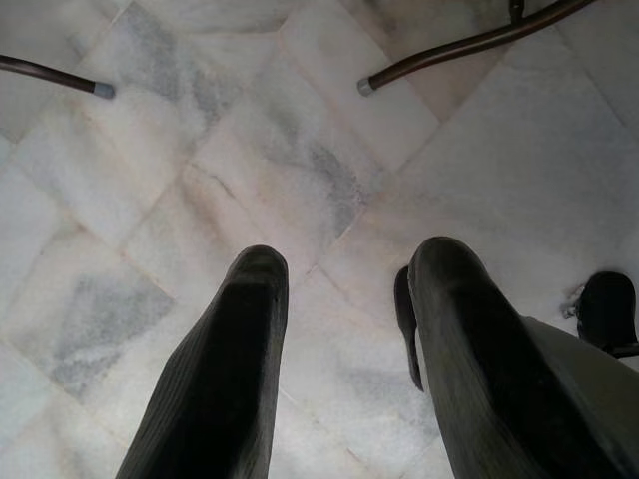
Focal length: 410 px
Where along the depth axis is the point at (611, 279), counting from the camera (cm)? 58.8 cm
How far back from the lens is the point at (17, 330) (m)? 0.703 m
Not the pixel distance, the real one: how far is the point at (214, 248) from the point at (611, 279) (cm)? 60.2 cm
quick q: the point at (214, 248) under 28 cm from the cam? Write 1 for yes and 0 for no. 0
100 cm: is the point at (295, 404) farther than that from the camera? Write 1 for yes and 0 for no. 0
